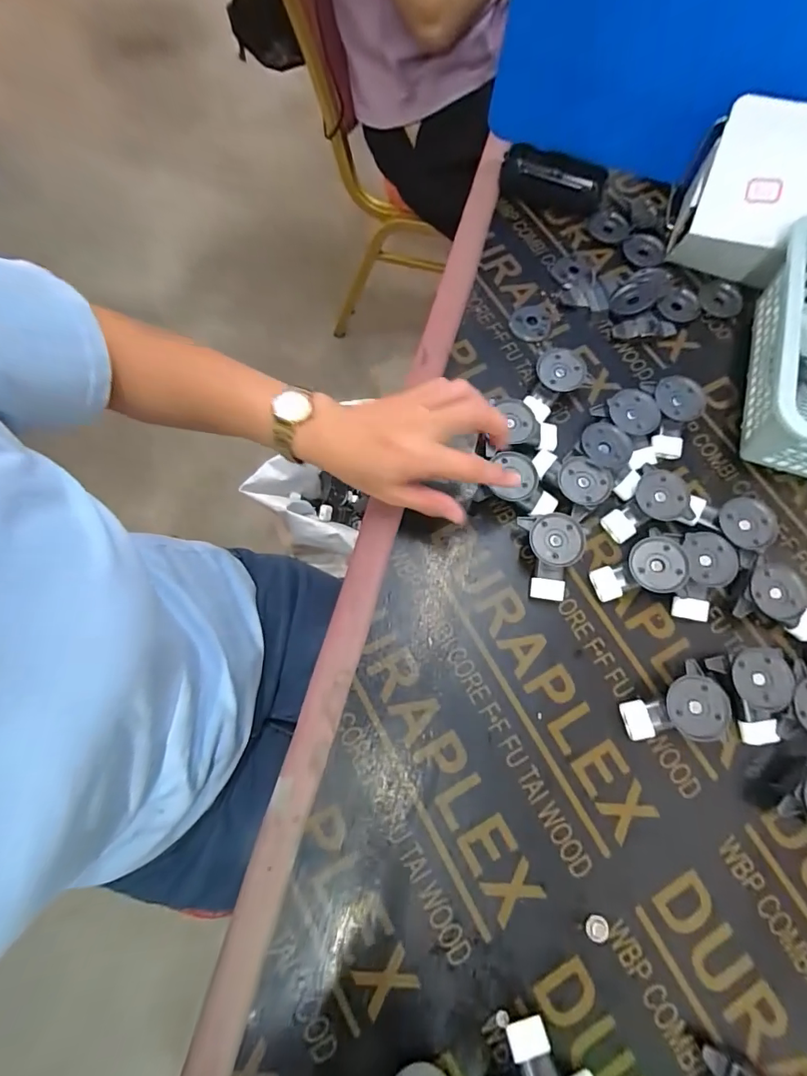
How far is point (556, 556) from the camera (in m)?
0.35
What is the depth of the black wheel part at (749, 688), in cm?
33.4
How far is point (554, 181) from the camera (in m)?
0.48
